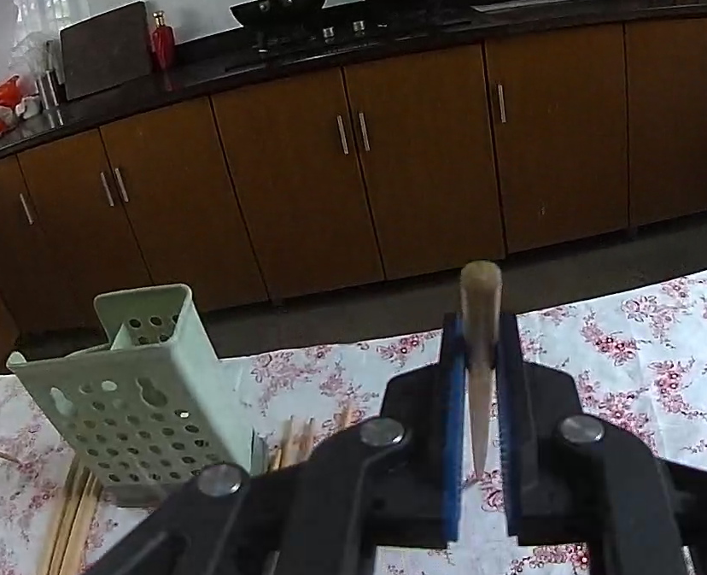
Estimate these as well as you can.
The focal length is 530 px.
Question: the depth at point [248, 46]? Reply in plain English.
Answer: Its depth is about 1.72 metres.

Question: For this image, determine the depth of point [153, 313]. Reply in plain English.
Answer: 0.33 metres from the camera.

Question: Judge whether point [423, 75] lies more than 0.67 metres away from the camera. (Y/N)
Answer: Y.

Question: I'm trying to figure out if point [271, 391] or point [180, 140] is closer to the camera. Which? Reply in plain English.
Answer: Pretty sure it's point [271, 391].

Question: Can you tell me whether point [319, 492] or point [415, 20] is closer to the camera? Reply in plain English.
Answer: The closer one is point [319, 492].

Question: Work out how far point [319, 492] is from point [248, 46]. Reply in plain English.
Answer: ~1.90 metres

